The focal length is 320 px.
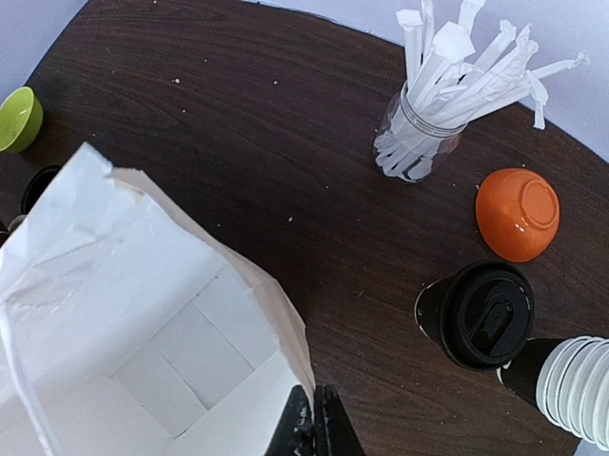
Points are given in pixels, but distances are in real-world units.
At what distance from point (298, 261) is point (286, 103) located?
0.629 feet

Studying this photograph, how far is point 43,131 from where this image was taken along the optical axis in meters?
0.382

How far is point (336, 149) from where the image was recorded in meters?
0.362

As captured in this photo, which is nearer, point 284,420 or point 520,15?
point 284,420

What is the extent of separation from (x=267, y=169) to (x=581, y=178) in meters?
0.447

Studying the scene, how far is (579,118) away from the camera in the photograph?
33.7 cm

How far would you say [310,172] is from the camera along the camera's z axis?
1.171 ft

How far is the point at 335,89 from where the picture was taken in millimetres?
378

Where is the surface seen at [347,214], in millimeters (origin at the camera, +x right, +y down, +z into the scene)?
(42, -12, 347)

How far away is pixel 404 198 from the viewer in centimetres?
35.0

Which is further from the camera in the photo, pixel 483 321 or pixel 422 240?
pixel 422 240

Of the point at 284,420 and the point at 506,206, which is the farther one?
the point at 506,206

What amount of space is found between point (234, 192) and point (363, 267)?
164 mm

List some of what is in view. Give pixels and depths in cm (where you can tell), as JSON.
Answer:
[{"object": "bag", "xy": [143, 361]}, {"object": "green bowl", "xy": [18, 119]}, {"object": "orange bowl", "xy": [518, 214], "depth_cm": 29.5}]

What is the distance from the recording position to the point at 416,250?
13.33 inches

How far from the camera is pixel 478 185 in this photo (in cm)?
35.2

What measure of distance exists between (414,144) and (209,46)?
1.068 feet

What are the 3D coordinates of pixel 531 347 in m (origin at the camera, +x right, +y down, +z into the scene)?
(0.230, 0.126, 0.264)
